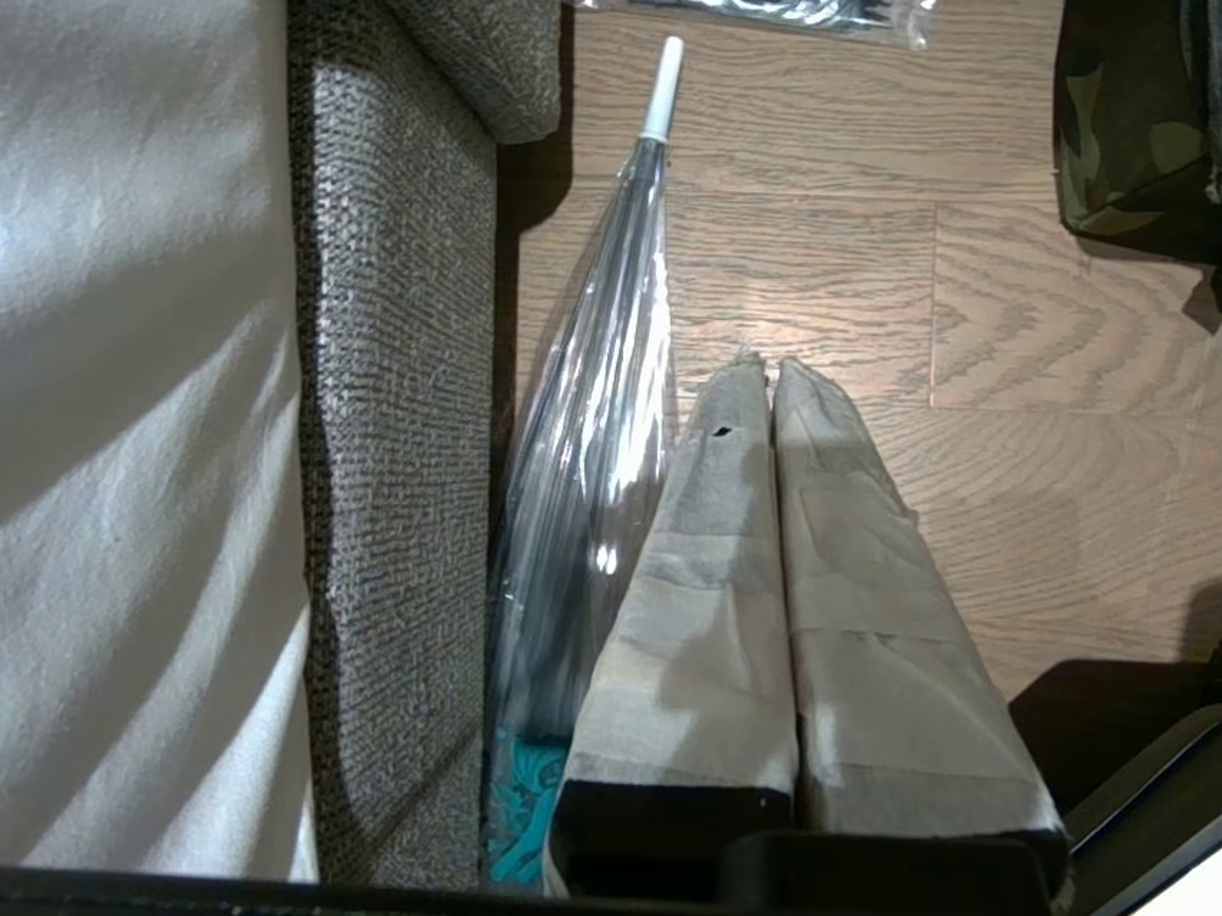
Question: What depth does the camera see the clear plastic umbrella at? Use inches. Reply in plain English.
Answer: I'd say 21.6 inches.

